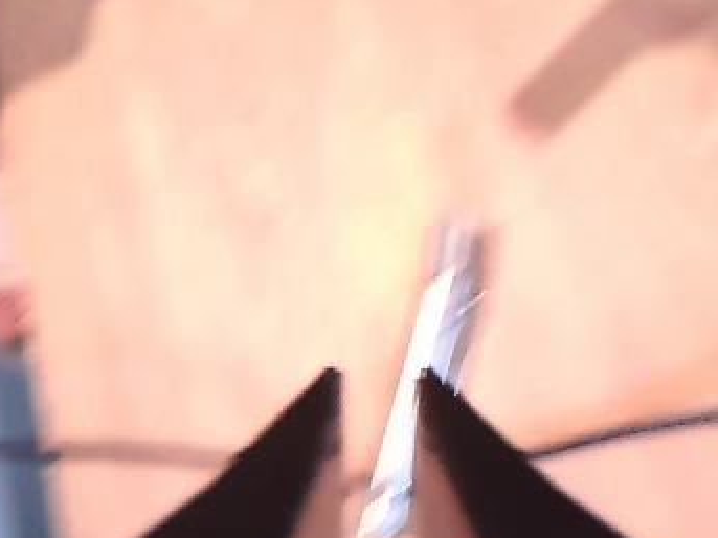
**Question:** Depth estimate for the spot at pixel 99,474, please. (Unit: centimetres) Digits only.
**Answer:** 37.1

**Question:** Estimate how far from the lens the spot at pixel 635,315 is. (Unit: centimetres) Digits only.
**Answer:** 31.1

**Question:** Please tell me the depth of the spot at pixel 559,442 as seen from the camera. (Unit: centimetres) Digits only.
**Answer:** 31.4

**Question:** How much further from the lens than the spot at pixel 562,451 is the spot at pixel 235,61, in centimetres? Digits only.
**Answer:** 6.2

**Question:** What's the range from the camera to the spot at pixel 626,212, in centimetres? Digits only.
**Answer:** 31.6

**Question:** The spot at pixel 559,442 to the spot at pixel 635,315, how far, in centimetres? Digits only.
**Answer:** 4.8

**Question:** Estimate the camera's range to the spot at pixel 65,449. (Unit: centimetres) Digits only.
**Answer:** 37.7

